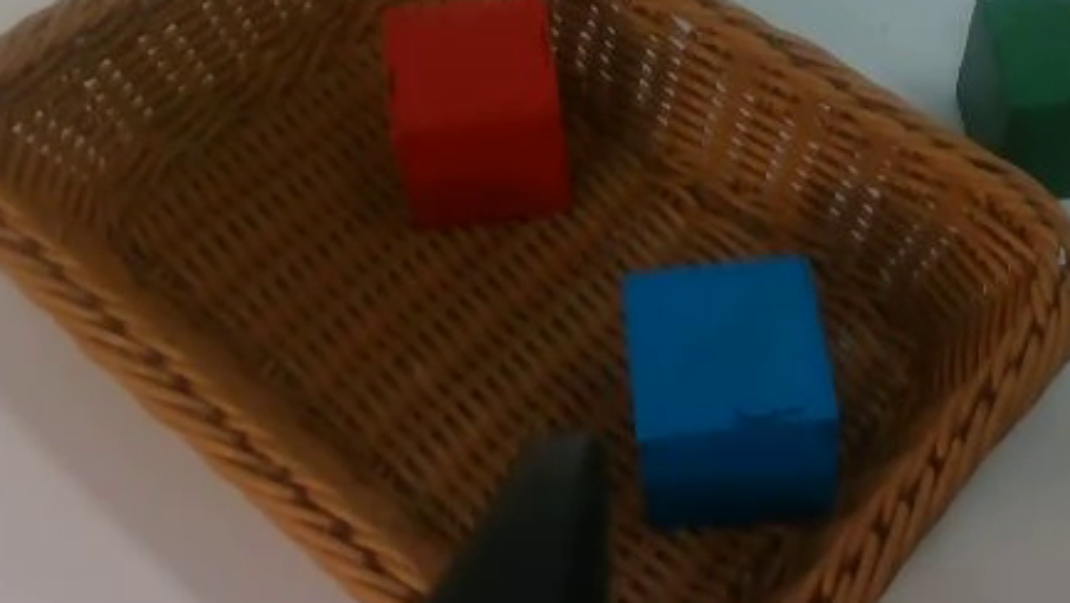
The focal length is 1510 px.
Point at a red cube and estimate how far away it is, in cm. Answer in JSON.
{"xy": [470, 63], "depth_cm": 44.7}
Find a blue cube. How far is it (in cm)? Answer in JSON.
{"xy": [732, 384], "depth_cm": 37.6}
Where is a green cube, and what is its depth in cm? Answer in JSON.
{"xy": [1063, 92], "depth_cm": 45.1}
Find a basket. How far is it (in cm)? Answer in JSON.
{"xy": [161, 149], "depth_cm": 48.4}
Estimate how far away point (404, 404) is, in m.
0.43
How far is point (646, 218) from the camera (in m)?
0.47
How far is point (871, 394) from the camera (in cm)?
43.5
